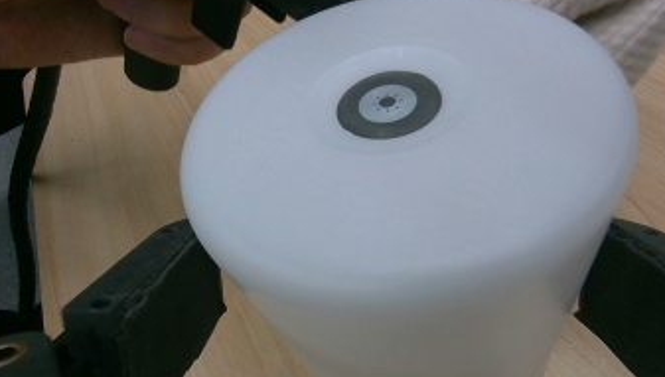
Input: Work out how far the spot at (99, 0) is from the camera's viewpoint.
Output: around 6.7 in
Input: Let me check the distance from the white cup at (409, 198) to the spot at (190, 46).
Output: around 5.9 in
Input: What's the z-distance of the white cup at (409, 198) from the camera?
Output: around 2.1 in
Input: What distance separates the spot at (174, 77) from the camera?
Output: around 7.9 in
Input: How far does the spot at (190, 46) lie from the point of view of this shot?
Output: around 7.0 in
